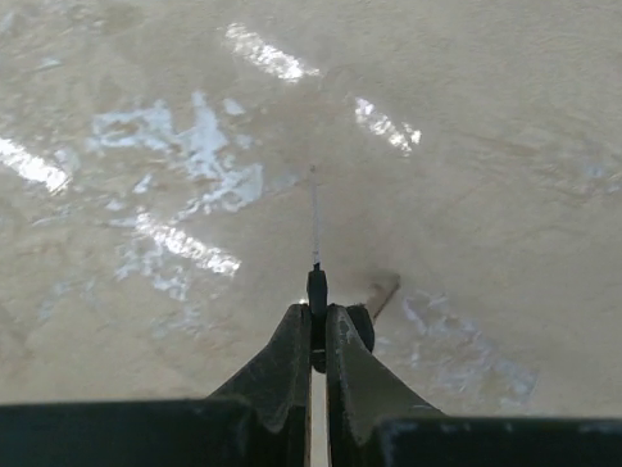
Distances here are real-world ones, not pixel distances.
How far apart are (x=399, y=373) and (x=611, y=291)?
0.096 m

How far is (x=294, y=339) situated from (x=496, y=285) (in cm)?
12.6

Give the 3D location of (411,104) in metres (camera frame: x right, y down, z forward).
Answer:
(0.038, -0.048, 0.190)

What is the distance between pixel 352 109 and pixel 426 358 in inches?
4.30

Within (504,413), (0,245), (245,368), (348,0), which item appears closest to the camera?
(504,413)

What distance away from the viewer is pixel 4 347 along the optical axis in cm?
21.5

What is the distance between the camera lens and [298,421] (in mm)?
69

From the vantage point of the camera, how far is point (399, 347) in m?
0.215

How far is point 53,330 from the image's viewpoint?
213mm

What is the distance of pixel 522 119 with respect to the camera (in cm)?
19.2

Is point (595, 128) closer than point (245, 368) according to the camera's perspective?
No

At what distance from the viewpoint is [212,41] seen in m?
0.186

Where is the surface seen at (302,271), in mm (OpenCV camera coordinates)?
(-4, 16, 207)

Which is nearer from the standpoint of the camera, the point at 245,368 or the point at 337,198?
the point at 245,368

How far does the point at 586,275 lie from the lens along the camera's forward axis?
0.206 metres

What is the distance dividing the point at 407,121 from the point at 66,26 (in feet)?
0.421

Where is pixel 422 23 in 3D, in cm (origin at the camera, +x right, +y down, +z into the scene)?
(4.0, -7.6, 18.4)

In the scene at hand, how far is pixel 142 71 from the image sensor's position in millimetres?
188

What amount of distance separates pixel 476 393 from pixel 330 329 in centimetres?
13.1

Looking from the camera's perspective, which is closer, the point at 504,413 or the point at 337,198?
the point at 504,413

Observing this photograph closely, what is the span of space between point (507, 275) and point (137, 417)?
196 millimetres

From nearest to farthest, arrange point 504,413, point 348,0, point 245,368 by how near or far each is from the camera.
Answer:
1. point 504,413
2. point 245,368
3. point 348,0

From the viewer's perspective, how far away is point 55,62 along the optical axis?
0.616ft
